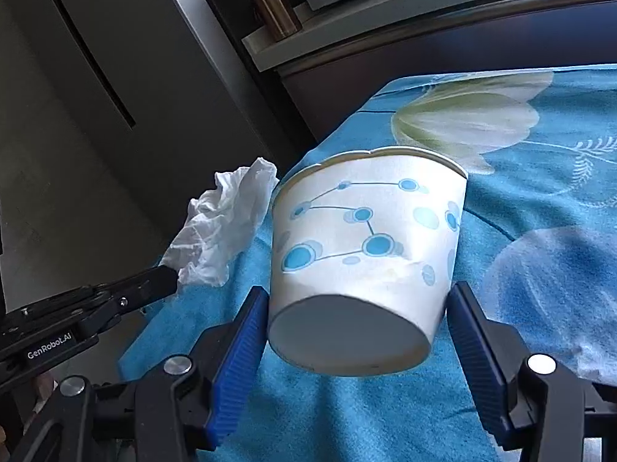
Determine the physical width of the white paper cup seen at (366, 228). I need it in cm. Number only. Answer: 6.0
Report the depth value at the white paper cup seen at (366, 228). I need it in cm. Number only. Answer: 11.7
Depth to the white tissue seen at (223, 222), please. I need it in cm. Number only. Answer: 20.5
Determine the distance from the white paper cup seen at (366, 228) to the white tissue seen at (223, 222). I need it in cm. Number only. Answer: 11.8
